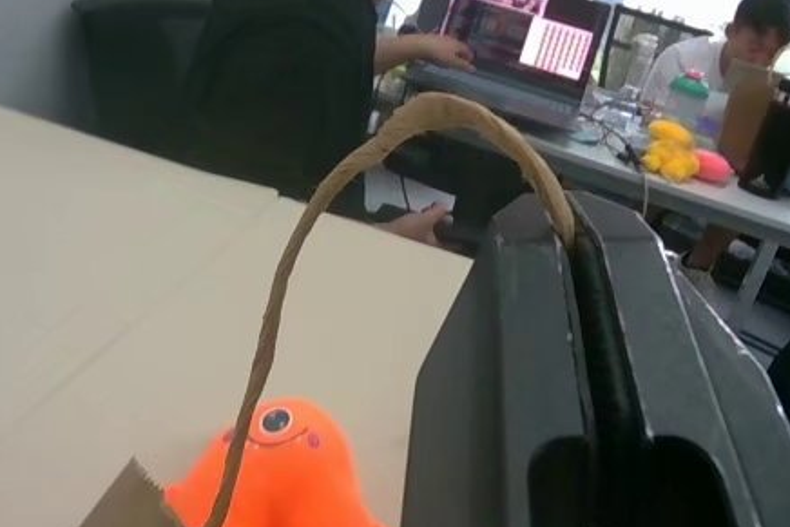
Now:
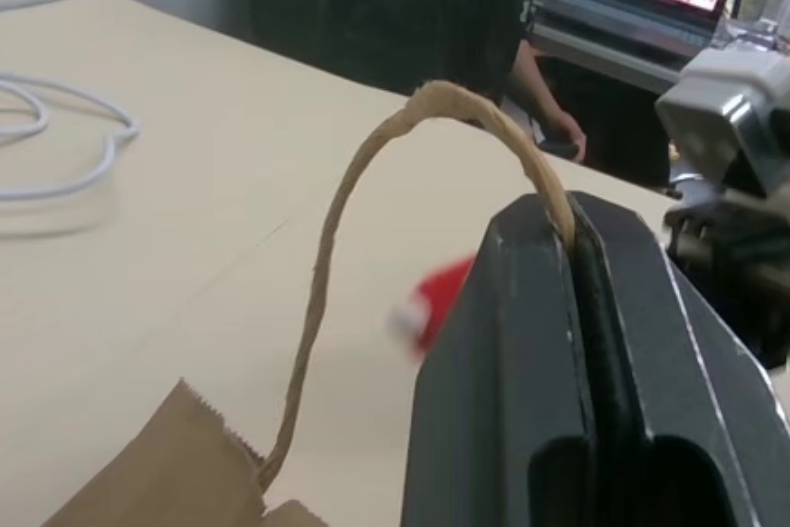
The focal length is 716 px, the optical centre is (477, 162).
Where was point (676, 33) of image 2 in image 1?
[545, 103]
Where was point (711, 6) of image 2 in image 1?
[576, 75]
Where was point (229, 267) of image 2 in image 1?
[38, 405]
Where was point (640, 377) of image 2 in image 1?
on the gripper
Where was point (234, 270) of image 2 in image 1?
[45, 409]
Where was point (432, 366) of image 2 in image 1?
on the gripper
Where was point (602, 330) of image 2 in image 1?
on the gripper
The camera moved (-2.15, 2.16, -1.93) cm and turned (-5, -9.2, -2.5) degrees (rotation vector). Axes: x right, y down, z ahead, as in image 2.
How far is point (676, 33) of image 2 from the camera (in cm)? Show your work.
In image 1: (545, 103)
Lens distortion: small
Without the rotation = (545, 103) rotated by (5, 9.2, 2.5) degrees = (669, 42)
Disparity in y = 42 − 33 = 9 px, too small to triangulate
Depth ≈ 121.4 cm
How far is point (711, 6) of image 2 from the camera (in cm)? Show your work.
In image 1: (576, 75)
Lens distortion: small
Without the rotation = (576, 75) rotated by (5, 9.2, 2.5) degrees = (705, 13)
Disparity in y = 13 − 6 = 7 px, too small to triangulate
Depth ≈ 122.5 cm
